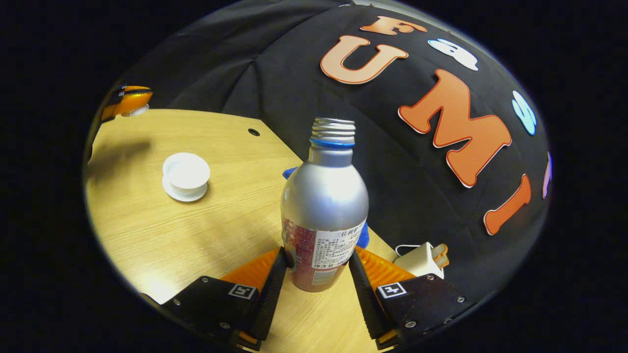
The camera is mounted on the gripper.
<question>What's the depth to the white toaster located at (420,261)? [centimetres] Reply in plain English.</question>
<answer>Around 29.7cm.</answer>
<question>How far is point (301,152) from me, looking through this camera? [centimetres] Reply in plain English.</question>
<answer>That's 61.8cm.</answer>
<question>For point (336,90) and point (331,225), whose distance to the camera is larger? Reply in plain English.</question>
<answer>Point (336,90) is further away.</answer>
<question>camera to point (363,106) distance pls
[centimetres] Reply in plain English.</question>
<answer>Looks like 42.9cm.</answer>
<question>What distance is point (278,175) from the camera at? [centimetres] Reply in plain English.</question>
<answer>About 46.0cm from the camera.</answer>
